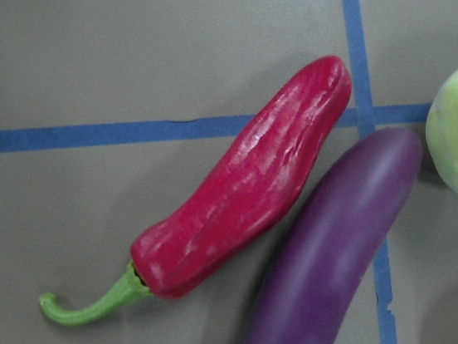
(1) Which way should a wrist camera swing, left or right, to re-center its view from the red chili at 255,183 to the purple eggplant?
Solution: right
(2) Which way would a fan aimed from the purple eggplant at the red chili at 255,183 push the air, left or right as seen by the camera?
Solution: left
